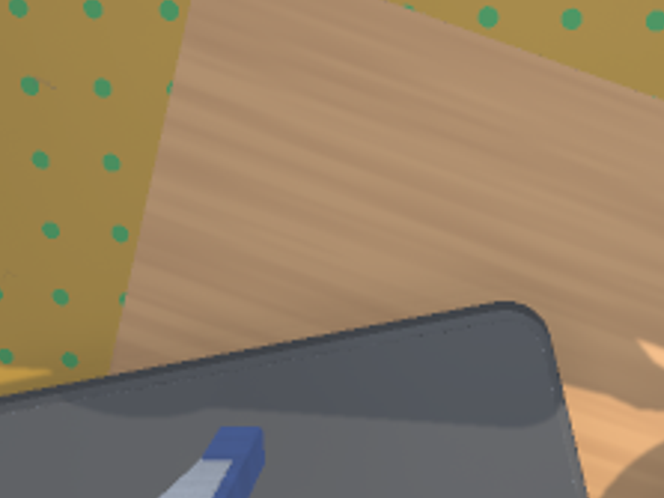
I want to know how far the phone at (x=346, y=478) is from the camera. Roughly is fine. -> The phone at (x=346, y=478) sits about 17 centimetres away.
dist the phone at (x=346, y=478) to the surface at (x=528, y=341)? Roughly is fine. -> My estimate is 6 centimetres.
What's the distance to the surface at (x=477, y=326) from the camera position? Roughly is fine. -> 15 centimetres, roughly.
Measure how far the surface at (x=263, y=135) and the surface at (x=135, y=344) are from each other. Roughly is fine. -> 7 centimetres or so.
